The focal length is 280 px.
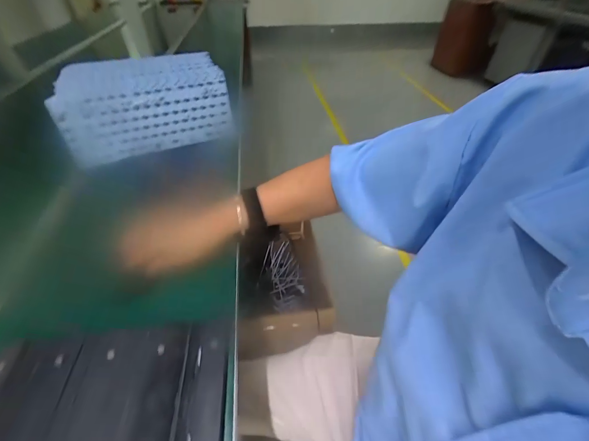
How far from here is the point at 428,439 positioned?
0.231 m

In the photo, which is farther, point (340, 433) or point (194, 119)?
point (194, 119)

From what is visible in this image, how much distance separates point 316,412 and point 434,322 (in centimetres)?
33.4

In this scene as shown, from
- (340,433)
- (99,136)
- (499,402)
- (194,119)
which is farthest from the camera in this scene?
(194,119)

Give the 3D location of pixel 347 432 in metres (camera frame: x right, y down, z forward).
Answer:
(0.084, 0.333, 0.438)

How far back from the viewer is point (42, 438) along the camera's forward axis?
10.05 inches

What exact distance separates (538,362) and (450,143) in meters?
0.167

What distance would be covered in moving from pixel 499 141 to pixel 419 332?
0.170 meters

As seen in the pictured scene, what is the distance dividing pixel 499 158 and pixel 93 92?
2.046 ft

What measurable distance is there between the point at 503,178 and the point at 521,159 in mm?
15

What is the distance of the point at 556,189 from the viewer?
6.36 inches

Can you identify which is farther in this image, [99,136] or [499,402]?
[99,136]

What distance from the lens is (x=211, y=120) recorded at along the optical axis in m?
0.606

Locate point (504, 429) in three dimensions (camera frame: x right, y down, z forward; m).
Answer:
(0.131, 0.130, 0.173)

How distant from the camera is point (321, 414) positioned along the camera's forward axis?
0.458 metres

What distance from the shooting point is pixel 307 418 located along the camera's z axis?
0.458 m

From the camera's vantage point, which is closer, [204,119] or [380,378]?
[380,378]

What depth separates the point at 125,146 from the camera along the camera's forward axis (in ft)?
1.812

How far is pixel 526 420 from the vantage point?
6.23 inches

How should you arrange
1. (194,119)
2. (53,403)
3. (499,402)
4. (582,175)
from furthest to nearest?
(194,119)
(53,403)
(499,402)
(582,175)

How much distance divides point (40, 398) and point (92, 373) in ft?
0.147

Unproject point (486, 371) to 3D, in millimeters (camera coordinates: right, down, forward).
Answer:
(127, 100, 185)

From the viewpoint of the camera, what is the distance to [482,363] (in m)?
0.187
